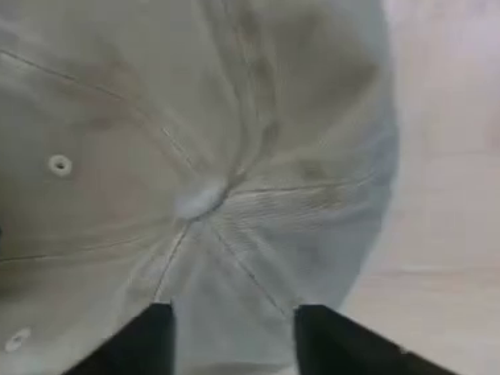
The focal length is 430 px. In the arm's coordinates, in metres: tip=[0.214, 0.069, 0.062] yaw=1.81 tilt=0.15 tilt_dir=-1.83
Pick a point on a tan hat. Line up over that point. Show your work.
Tan hat: at (162, 131)
Spot straight below the gripper: (239, 258)
Gap right in the image: about -0.028 m
Gap up in the image: about 0.043 m
Image right, in the arm's axes = (cos(yaw), sin(yaw)) = (cos(1.81), sin(1.81)) = (-0.237, 0.972)
Image up, in the arm's axes = (-sin(yaw), cos(yaw)) = (-0.972, -0.237)
Move = gap right * image right + gap up * image up = -0.028 * (-0.237, 0.972) + 0.043 * (-0.972, -0.237) = (-0.035, -0.037) m
Target = tip + move = (0.214, 0.069) + (-0.035, -0.037) = (0.179, 0.032) m
Length of the move = sqrt((-0.035)^2 + (-0.037)^2) = 0.051 m
Lined up to begin with (within 0.02 m)? 0.051 >= 0.02, so no
